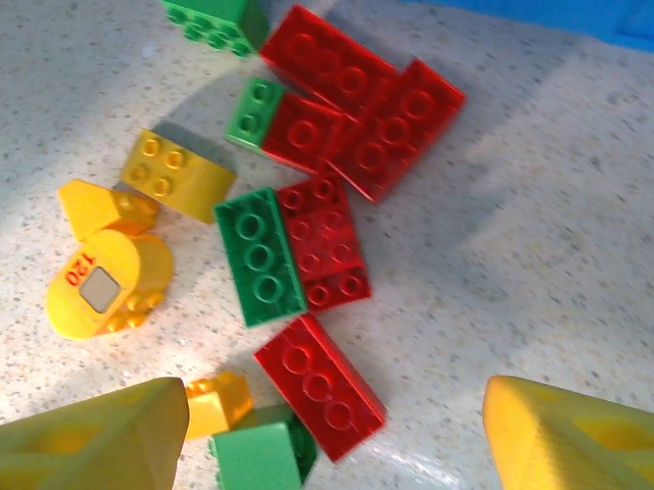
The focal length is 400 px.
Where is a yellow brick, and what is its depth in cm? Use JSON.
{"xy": [187, 183], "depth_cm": 20.9}
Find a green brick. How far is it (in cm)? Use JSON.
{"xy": [250, 225], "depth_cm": 20.1}
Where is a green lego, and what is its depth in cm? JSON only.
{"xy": [235, 25], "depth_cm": 19.5}
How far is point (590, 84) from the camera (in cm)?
19.1
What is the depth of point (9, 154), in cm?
25.6
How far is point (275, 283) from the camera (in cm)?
19.7
